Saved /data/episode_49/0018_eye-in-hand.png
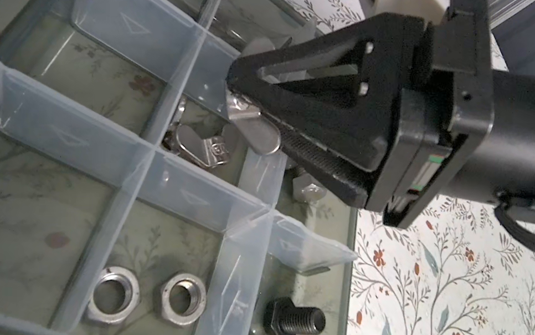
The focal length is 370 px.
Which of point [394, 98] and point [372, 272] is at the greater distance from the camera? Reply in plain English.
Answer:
Point [372, 272] is more distant.
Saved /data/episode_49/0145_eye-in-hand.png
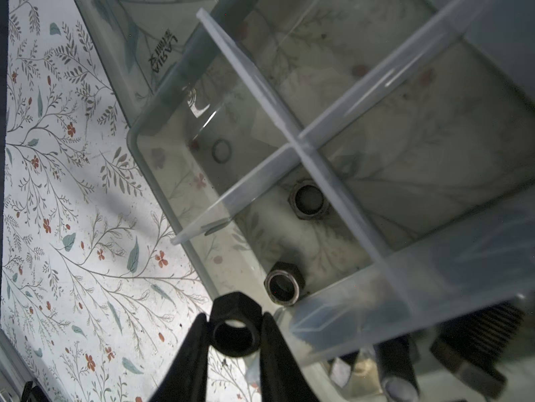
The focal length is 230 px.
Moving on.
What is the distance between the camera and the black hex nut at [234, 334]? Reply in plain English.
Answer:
I'd say 4 inches.
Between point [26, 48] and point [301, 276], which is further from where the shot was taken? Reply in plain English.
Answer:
Point [26, 48] is further away.
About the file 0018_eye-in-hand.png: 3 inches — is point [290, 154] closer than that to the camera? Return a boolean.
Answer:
False
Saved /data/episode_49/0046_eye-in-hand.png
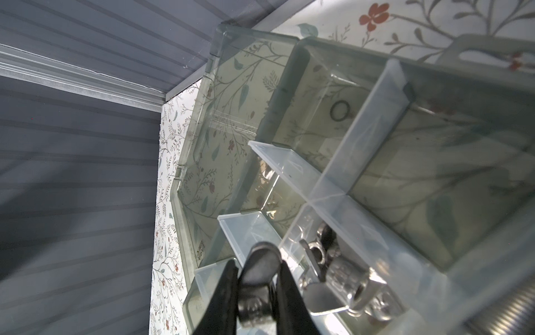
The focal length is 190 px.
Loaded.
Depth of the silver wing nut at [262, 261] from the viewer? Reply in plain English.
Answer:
Depth: 3 inches.
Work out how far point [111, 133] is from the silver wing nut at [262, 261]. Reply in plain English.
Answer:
23 inches or so.
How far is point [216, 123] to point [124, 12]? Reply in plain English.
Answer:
My estimate is 7 inches.
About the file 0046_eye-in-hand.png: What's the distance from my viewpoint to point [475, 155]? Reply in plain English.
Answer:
Estimated at 4 inches.
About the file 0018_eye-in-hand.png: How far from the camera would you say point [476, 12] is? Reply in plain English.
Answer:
5 inches or so.
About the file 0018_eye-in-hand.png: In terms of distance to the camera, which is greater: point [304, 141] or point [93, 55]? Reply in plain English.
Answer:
Point [93, 55] is the more distant one.
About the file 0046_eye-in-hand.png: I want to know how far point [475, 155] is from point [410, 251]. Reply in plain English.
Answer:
About 2 inches, straight-line.
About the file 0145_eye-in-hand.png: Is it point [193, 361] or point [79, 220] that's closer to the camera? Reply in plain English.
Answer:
Pretty sure it's point [193, 361].
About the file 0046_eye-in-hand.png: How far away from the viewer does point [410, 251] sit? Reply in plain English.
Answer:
4 inches from the camera.
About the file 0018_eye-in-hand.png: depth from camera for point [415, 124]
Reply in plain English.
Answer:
I'd say 5 inches.
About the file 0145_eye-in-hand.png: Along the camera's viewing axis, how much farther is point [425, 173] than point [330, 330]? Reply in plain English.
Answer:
Around 1 inch, I think.
